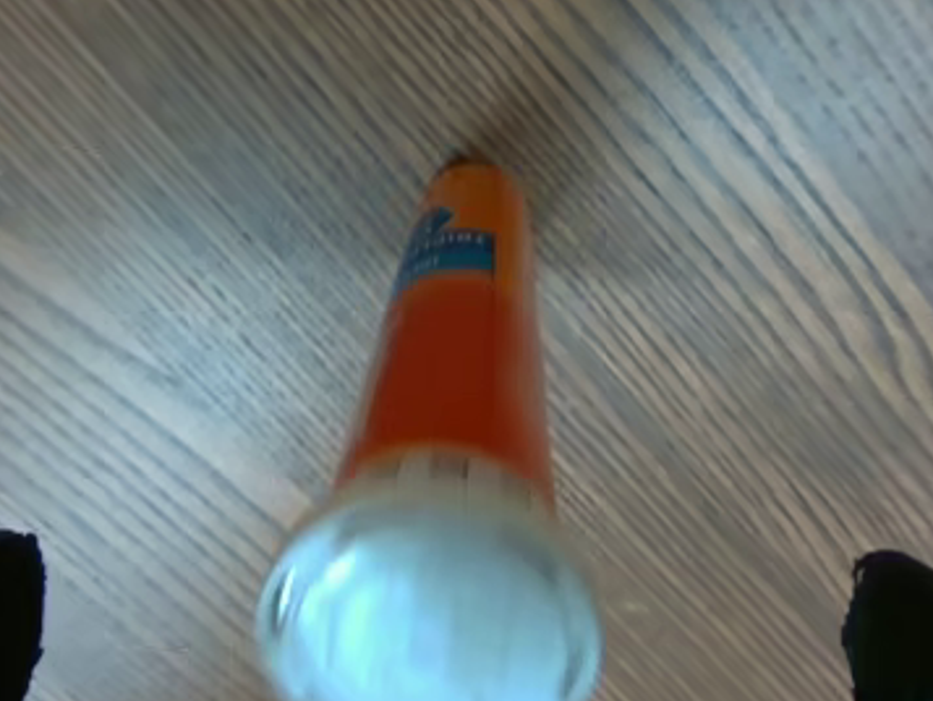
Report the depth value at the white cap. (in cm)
8.1 centimeters
